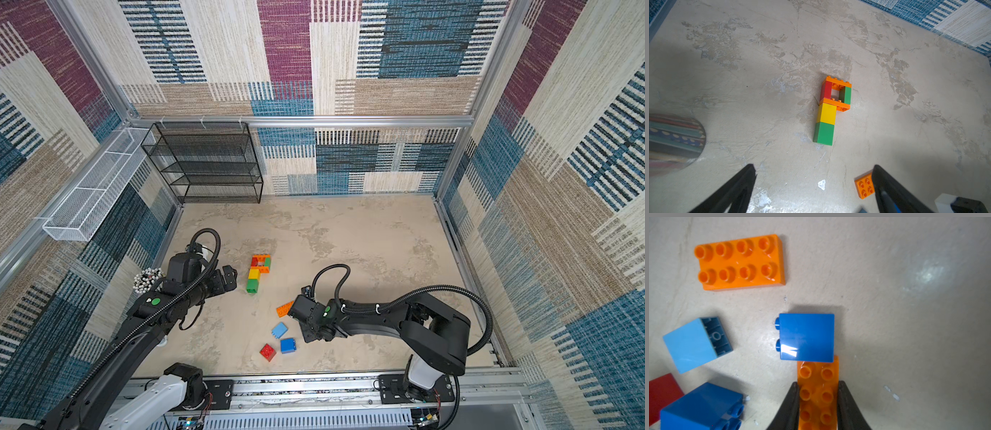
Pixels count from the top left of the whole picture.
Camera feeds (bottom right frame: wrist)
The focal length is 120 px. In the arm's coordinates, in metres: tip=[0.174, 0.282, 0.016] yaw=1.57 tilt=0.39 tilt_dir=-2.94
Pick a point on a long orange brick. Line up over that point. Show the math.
Long orange brick: pixel (817, 394)
Where the gripper would land: (818, 390)
Gap right in the picture ~ 0.000 m
Gap up in the picture ~ 0.002 m
Picture right, in the arm's axes = (cos(yaw), sin(yaw)) = (cos(1.57), sin(1.57)) = (0.001, 1.000)
Picture up, in the arm's axes = (-sin(yaw), cos(yaw)) = (-1.000, 0.001)
Move = gap right * picture right + gap up * picture up = 0.000 * (0.001, 1.000) + 0.002 * (-1.000, 0.001) = (-0.002, 0.000) m
Goal = tip + move = (0.174, 0.282) + (-0.002, 0.000) = (0.172, 0.282) m
Distance to move = sqrt((-0.002)**2 + 0.000**2) = 0.002 m
Lined up before moving (within 0.02 m)? 0.002 < 0.02, so yes
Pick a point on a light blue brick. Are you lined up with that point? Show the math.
Light blue brick: pixel (691, 344)
Where the gripper would land: (818, 390)
Gap right in the picture ~ -0.099 m
Gap up in the picture ~ 0.034 m
Picture right, in the arm's axes = (cos(yaw), sin(yaw)) = (cos(1.57), sin(1.57)) = (0.001, 1.000)
Picture up, in the arm's axes = (-sin(yaw), cos(yaw)) = (-1.000, 0.001)
Move = gap right * picture right + gap up * picture up = -0.099 * (0.001, 1.000) + 0.034 * (-1.000, 0.001) = (-0.034, -0.099) m
Goal = tip + move = (0.174, 0.282) + (-0.034, -0.099) = (0.140, 0.183) m
Distance to move = sqrt((-0.034)**2 + (-0.099)**2) = 0.105 m
Lined up (within 0.02 m)? 0.105 >= 0.02, so no
